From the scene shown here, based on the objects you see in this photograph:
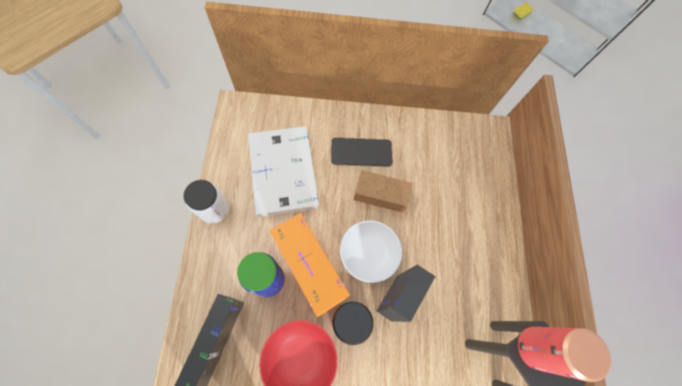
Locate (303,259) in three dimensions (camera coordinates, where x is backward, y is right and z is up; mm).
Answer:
(-568, -61, -108)

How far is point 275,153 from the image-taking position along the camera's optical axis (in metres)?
0.842

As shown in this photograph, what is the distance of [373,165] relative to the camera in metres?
0.867

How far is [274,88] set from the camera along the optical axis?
107.1 cm

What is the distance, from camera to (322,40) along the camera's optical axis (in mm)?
876

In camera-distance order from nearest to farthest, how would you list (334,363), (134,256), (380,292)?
(334,363), (380,292), (134,256)

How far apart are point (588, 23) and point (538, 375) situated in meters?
1.709

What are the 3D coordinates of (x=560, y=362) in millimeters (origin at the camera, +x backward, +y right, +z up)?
(-477, 301, -232)

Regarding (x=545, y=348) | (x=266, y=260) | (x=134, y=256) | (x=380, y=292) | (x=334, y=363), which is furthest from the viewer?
(x=134, y=256)

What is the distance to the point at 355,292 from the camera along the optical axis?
2.516ft

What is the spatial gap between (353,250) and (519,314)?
0.392 metres

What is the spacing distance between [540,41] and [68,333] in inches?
69.97

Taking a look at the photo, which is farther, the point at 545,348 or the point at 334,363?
the point at 334,363

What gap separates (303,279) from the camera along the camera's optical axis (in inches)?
21.93

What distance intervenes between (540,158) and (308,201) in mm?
537

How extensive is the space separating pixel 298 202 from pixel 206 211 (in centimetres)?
20.0

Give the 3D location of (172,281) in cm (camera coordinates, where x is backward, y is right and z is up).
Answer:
(-136.3, -66.0, -34.5)

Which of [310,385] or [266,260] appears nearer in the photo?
[266,260]

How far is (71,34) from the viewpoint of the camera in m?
1.181

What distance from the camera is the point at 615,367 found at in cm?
134.6

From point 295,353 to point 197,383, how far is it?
189mm

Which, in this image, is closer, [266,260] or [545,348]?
[545,348]

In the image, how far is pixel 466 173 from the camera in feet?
2.894
